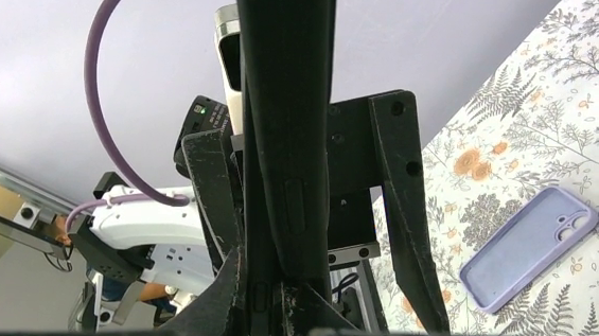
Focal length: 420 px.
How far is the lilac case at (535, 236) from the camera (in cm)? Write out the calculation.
Physical span ≈ 15.1 cm
Edges: (470, 293), (578, 200)
Apparent span = √((578 - 470)² + (293 - 200)²) = 143 px
Depth = focal length · physical span / apparent span = 420 · 15.1 / 143 = 44.3 cm
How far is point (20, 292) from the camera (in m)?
2.15
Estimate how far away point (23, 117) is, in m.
0.78
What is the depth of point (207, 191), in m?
0.21
